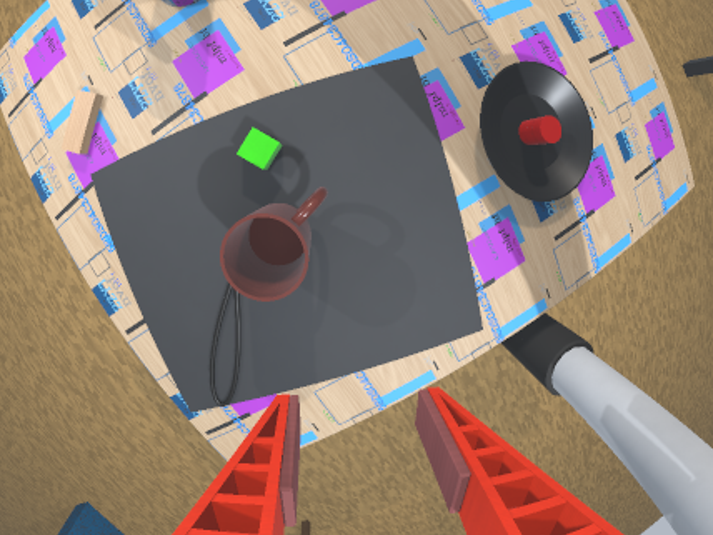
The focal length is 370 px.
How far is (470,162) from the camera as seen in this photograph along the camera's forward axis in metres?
0.39

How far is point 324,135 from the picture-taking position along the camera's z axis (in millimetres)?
365

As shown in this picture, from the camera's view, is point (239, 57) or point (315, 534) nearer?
point (239, 57)

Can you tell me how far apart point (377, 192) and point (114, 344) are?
1.48m

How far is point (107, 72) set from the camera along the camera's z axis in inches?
12.45

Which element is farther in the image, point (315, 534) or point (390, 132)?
point (315, 534)

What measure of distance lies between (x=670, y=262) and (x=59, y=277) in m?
3.05

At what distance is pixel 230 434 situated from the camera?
0.44 m

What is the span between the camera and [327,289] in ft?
1.33

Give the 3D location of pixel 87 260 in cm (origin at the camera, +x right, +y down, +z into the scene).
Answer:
(-32.9, -0.8, 36.7)

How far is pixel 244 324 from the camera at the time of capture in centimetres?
40.6

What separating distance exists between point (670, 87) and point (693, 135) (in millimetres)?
320

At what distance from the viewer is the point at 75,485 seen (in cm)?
151.8

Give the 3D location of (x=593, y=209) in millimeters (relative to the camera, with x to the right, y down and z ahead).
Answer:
(318, -76, 418)

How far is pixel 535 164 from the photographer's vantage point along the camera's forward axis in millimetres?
392

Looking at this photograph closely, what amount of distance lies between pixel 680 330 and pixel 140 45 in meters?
2.73
